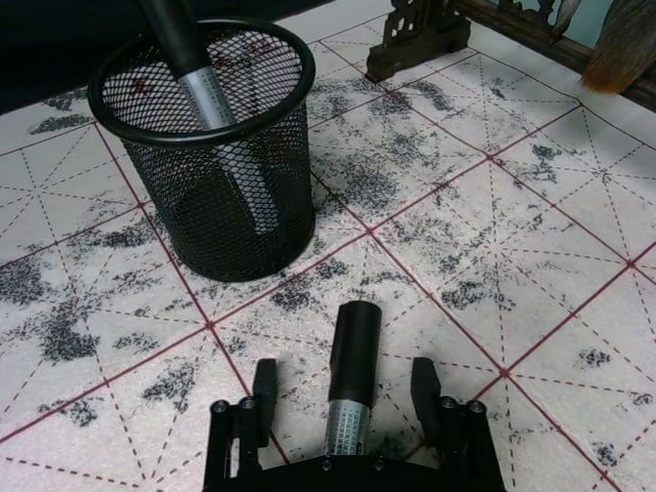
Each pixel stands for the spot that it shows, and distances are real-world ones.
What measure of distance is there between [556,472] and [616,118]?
252 millimetres

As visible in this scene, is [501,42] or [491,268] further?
[501,42]

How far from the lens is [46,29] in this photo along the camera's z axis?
0.342 metres

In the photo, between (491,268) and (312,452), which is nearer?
(312,452)

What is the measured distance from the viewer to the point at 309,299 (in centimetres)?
20.8

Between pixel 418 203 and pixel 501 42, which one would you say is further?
pixel 501 42

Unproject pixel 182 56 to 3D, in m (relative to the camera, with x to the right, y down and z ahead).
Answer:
(-0.064, -0.083, 0.175)

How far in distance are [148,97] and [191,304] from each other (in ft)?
0.340

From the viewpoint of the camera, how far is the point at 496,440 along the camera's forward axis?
0.168 metres

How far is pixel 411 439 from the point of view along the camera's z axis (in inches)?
6.63

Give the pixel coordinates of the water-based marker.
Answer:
[354,338]

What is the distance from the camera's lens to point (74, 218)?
0.239 meters

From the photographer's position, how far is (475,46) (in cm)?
35.3

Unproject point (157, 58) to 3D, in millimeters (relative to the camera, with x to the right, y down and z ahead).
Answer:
(-80, -88, 186)

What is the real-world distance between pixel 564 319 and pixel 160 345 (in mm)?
199

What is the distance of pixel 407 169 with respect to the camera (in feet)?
0.862

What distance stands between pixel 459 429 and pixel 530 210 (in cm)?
15.3

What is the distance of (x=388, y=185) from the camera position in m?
0.254
